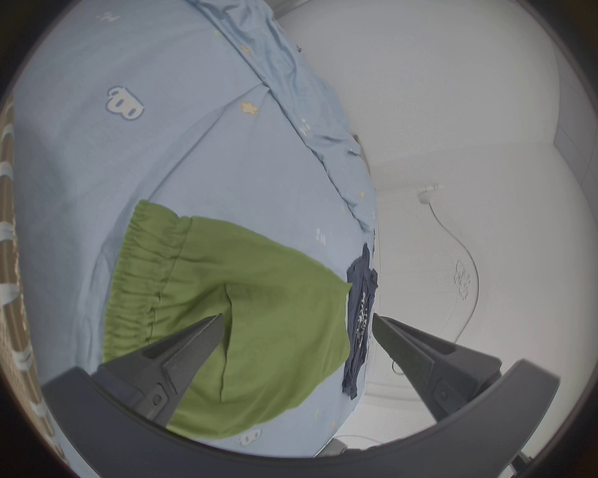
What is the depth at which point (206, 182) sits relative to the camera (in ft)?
0.53

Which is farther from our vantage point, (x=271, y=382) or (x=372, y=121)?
(x=372, y=121)

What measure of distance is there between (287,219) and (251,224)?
0.08 metres

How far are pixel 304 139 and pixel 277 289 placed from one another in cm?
35.7

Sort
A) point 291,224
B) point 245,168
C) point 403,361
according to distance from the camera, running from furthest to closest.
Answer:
point 291,224
point 245,168
point 403,361

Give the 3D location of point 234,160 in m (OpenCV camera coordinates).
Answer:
(-0.087, -0.106, 0.197)

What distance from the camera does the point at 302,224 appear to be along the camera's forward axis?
32.4 cm

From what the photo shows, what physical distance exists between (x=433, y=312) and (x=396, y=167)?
1.28 m

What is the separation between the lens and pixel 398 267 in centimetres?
90.9

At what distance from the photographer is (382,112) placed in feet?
3.36

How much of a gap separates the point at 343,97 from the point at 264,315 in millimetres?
1510

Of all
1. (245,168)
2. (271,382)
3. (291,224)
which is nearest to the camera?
(271,382)

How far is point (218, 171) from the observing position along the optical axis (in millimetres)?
177

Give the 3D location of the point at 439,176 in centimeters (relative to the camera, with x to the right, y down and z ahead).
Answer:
(117.2, -52.0, 102.0)

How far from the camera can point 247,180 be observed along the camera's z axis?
0.22 meters

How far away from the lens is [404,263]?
89.9cm

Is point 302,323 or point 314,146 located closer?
point 302,323

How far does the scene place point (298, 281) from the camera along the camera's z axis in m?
0.26

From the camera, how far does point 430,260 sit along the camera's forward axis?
81.1cm

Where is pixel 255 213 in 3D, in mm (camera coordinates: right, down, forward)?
(-61, -37, 223)

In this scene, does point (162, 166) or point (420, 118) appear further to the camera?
point (420, 118)

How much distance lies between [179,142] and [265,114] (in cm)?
19.7

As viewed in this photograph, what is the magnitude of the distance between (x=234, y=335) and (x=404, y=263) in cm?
105.6
